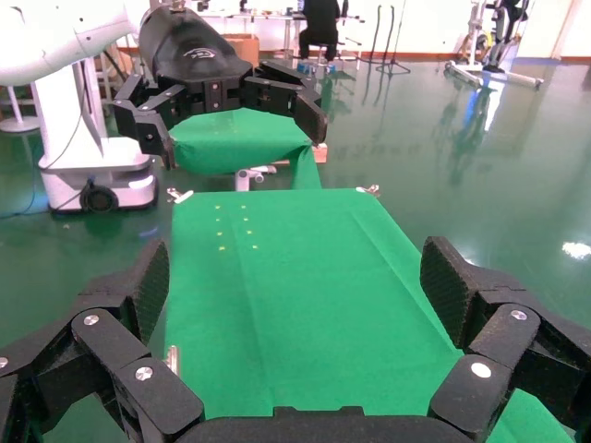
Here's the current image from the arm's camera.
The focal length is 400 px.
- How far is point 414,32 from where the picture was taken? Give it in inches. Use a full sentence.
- From where the picture was taken, point 414,32 is about 184.6 inches away.
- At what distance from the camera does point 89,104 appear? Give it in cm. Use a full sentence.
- The camera is separated from point 89,104 by 175.9 centimeters.
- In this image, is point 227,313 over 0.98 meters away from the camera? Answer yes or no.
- No.
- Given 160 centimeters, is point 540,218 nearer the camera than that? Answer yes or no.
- No.
